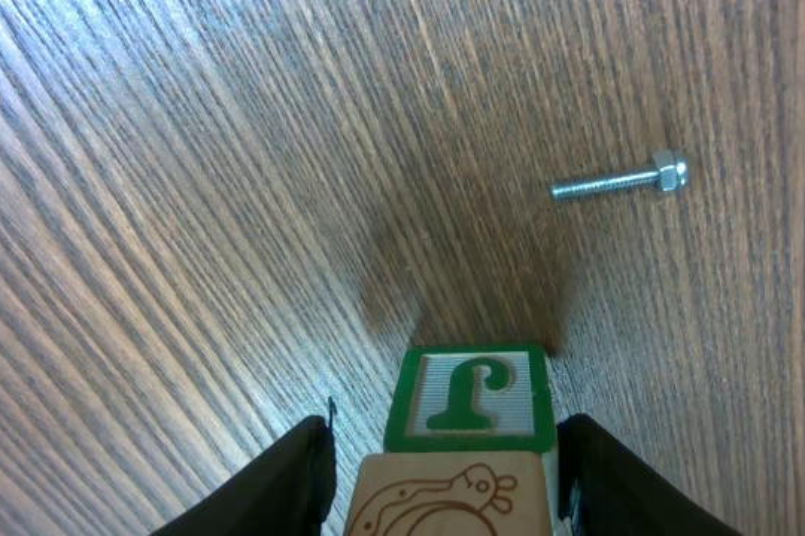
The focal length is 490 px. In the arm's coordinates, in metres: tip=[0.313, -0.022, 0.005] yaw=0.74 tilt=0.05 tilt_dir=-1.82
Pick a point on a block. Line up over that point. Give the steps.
Block: at (428, 493)
Where the gripper would land: (449, 379)
Error right in the image ≈ -0.002 m
Error up in the image ≈ 0.010 m (measured in the arm's xy plane; from this camera angle, the point appears below the landing spot)
Image right, in the arm's axes = (cos(yaw), sin(yaw)) = (cos(0.74), sin(0.74)) = (0.738, 0.674)
Image up, in the arm's axes = (-sin(yaw), cos(yaw)) = (-0.674, 0.738)
Move = error right × image right + error up × image up = -0.002 × (0.738, 0.674) + 0.010 × (-0.674, 0.738) = (-0.008, 0.006) m
Target = tip + move = (0.313, -0.022) + (-0.008, 0.006) = (0.305, -0.016) m
Distance to move = √((-0.008)² + 0.006²) = 0.010 m
Lined up to begin with (within 0.02 m)? 0.010 < 0.02, so yes
